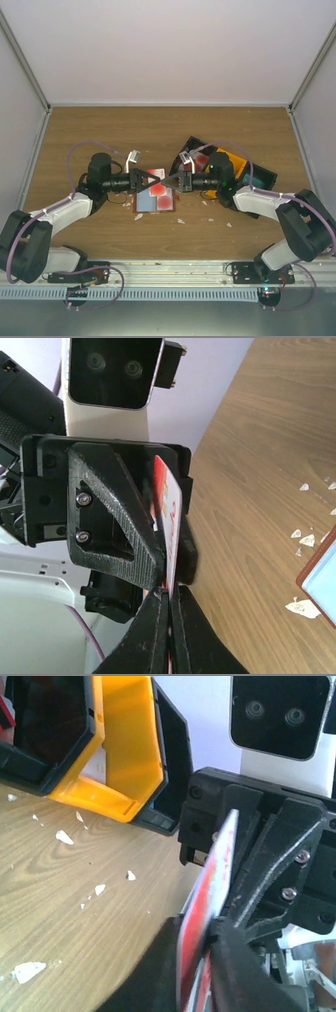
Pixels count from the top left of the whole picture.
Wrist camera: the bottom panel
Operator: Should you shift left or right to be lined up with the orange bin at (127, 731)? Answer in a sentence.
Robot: The lateral correction needed for the orange bin at (127, 731) is to the left.
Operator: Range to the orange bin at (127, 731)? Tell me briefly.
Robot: The depth of the orange bin at (127, 731) is 37.4 centimetres.
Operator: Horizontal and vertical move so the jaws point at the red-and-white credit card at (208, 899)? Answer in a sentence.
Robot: Depth aside, aligning with the red-and-white credit card at (208, 899) needs a move of 0.3 centimetres right and 1.9 centimetres up.
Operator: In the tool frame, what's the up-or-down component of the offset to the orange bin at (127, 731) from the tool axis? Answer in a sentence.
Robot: In the wrist view, the vertical jog that puts the tool tip in line with the orange bin at (127, 731) is 0.9 centimetres up.
